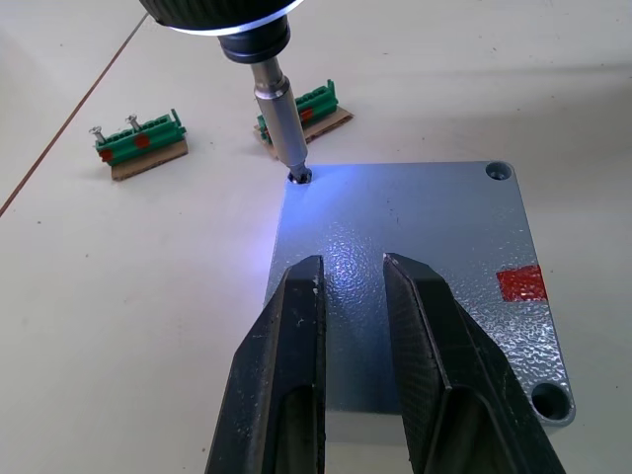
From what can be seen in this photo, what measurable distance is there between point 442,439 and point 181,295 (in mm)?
138

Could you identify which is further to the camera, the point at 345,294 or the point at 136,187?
the point at 136,187

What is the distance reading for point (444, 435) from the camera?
63 mm

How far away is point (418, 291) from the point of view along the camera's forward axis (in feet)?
0.247

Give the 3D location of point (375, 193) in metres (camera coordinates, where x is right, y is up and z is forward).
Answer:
(0.018, 0.014, 0.123)

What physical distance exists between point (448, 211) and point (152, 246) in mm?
143

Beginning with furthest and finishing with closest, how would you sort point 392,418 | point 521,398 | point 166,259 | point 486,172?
point 166,259
point 486,172
point 392,418
point 521,398

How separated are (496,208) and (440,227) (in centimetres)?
1.8

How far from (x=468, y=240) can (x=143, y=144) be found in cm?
18.6

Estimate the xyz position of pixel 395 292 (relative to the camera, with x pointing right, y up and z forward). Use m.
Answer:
(0.018, -0.013, 0.089)

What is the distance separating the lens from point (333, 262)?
111mm

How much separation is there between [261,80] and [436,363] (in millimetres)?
79

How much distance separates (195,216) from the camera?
200 millimetres

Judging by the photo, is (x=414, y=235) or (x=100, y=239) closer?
(x=414, y=235)

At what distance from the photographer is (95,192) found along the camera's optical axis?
219 millimetres

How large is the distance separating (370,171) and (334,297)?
1.84 inches

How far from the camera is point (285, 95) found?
106 millimetres

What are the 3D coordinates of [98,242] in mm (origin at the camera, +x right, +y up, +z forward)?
(-112, -3, 198)

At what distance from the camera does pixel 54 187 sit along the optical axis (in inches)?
8.90

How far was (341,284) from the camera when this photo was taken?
0.347 feet

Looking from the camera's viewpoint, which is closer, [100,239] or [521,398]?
[521,398]

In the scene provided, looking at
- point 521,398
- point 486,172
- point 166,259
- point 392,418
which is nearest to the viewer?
point 521,398

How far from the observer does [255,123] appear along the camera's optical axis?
23.7 centimetres
